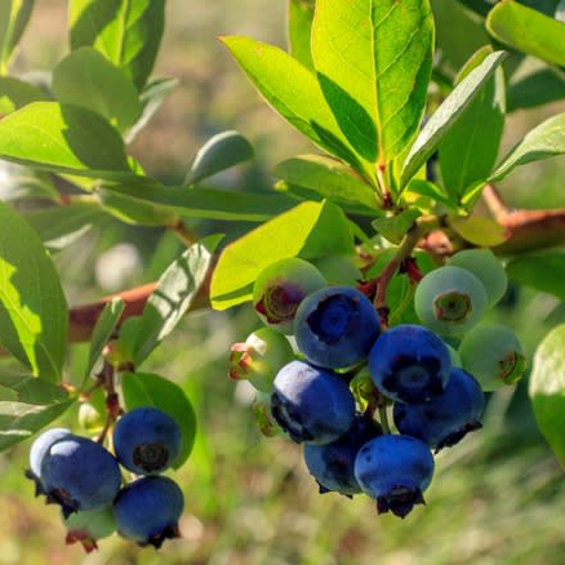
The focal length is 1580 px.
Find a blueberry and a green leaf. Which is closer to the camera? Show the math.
Blueberry: pixel (444, 413), depth ≈ 25.2 cm
Green leaf: pixel (0, 276), depth ≈ 28.1 cm
Compare the depths: 25.2 < 28.1
Answer: blueberry
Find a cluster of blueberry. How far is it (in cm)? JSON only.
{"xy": [376, 370], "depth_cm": 24.6}
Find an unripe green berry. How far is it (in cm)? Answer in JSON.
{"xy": [449, 301], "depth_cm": 25.4}
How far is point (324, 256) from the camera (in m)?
0.27
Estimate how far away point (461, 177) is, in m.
0.30
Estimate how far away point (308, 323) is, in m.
0.25
